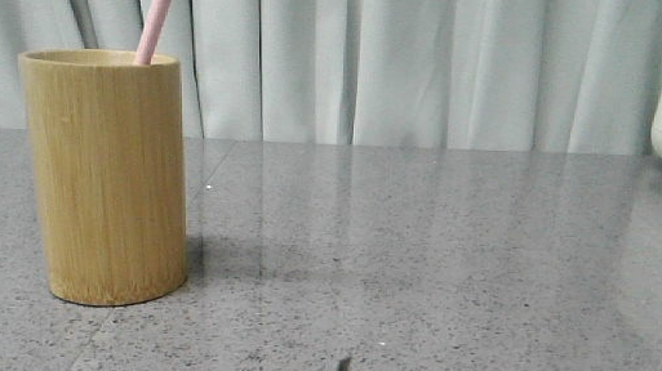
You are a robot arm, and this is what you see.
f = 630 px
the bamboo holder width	7.7 cm
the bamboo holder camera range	32.9 cm
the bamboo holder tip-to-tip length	15.2 cm
